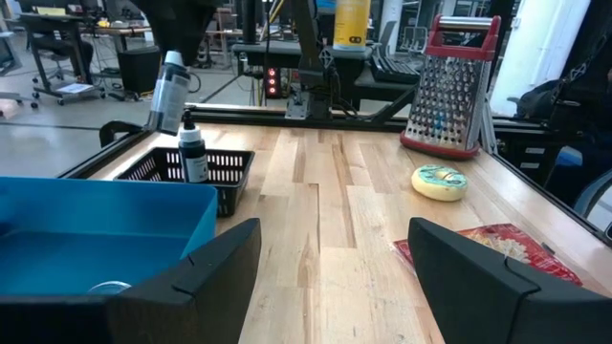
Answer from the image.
Input: The spot at (229, 183) further away than the spot at (474, 257)?
Output: yes
Input: How far off is the spot at (229, 183) from the spot at (193, 280)? Report lengths in meters.
Output: 0.420 m
Input: Give the depth of the spot at (21, 161) relative to the camera. Report lengths in meters.
Output: 2.435 m
Input: Calculate the distance from the spot at (21, 161) to the spot at (536, 15). Report lengths in meters.
Output: 4.821 m
Input: closest to cam between the spot at (193, 280) and the spot at (462, 49)?
Output: the spot at (193, 280)
Input: Estimate depth: the spot at (239, 263). Report lengths in meters.
Output: 0.082 m
Input: Need depth of the spot at (536, 15) from the camera. Report lengths in meters.
Output: 3.043 m
Input: Straight-line distance, the spot at (474, 257) to the spot at (462, 49)? Report lengths in meters.
Output: 0.598 m
